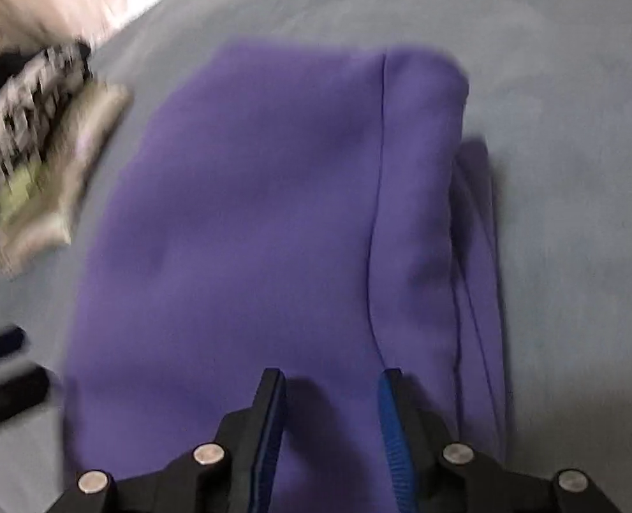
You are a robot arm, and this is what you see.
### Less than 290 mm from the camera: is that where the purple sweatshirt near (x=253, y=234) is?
Yes.

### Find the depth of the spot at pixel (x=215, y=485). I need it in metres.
0.069 m.

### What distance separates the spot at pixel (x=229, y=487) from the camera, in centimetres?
6.9 cm.

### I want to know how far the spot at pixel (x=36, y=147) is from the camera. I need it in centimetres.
44.4 cm.

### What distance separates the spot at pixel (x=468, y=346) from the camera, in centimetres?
13.3 cm.

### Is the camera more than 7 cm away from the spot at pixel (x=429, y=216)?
Yes.

